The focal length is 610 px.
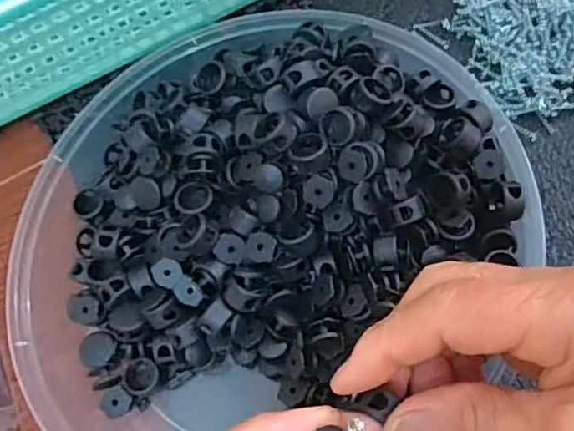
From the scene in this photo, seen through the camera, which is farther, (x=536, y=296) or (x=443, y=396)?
(x=443, y=396)

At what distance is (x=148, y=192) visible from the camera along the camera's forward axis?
30.0 centimetres

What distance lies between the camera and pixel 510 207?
0.249 meters

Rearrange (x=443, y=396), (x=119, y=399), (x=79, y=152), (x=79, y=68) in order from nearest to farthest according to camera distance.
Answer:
(x=443, y=396) < (x=119, y=399) < (x=79, y=152) < (x=79, y=68)

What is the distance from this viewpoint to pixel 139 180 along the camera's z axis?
30.1 cm

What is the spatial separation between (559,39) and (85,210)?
25.5cm

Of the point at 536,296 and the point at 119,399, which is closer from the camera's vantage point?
the point at 536,296

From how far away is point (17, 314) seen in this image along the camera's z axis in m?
0.298

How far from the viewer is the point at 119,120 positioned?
331 mm

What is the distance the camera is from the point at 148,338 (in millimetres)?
293

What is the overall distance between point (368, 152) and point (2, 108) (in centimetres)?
22.5

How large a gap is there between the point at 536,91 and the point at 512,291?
0.166 metres

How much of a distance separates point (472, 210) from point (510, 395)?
0.106m

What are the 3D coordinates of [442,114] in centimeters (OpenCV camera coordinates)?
(7.3, -4.7, 27.9)

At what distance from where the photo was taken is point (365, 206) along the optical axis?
0.827ft

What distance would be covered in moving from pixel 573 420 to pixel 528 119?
0.595 ft

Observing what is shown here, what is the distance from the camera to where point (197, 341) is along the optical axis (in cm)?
28.2

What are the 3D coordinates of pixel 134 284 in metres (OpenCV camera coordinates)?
(-0.068, 0.032, 0.297)

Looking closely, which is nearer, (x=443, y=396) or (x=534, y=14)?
(x=443, y=396)

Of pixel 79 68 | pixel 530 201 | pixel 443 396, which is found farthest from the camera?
pixel 79 68

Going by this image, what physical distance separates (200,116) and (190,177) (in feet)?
0.094

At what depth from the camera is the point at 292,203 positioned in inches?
10.66

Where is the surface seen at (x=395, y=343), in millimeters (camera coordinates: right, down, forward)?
(32, 38, 178)
